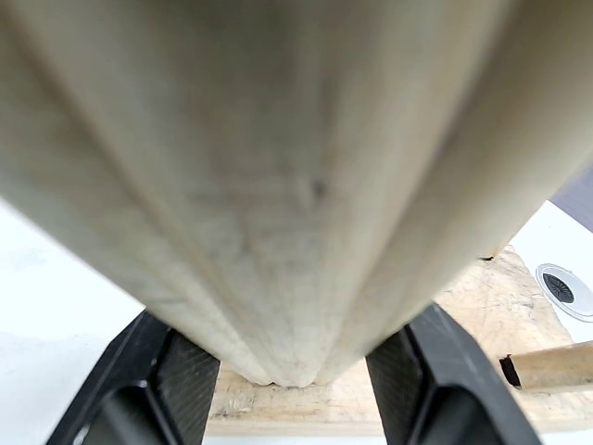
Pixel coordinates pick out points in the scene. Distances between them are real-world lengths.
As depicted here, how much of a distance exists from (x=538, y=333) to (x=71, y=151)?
0.640 ft

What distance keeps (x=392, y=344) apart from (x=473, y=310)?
0.11 meters

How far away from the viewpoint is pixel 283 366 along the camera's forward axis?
0.08 metres

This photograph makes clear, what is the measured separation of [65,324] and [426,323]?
156mm

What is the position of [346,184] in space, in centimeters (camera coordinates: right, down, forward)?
(0.8, -0.8, 4.0)

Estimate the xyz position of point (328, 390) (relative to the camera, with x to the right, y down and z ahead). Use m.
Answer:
(0.013, 0.055, 0.103)

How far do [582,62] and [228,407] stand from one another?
0.386 feet

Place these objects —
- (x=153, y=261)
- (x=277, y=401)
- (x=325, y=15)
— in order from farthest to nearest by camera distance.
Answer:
1. (x=277, y=401)
2. (x=153, y=261)
3. (x=325, y=15)

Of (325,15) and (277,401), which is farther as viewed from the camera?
(277,401)

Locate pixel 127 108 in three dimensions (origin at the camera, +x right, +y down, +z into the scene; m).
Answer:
(-0.020, -0.016, 0.033)

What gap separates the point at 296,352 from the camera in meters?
0.07

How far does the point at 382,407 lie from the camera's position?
7.1 cm

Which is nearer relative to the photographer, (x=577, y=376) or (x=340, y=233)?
(x=340, y=233)

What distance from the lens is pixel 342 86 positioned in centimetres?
3.2

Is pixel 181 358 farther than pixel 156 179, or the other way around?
pixel 181 358

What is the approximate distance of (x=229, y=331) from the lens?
0.06 m

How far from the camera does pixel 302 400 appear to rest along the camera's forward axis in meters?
0.10

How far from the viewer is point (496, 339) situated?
0.452 feet

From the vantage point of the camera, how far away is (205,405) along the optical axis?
7.3cm

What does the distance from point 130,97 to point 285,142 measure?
0.061ft

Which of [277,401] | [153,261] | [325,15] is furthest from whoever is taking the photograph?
[277,401]

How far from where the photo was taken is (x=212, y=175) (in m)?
0.04

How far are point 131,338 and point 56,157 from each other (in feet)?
0.14
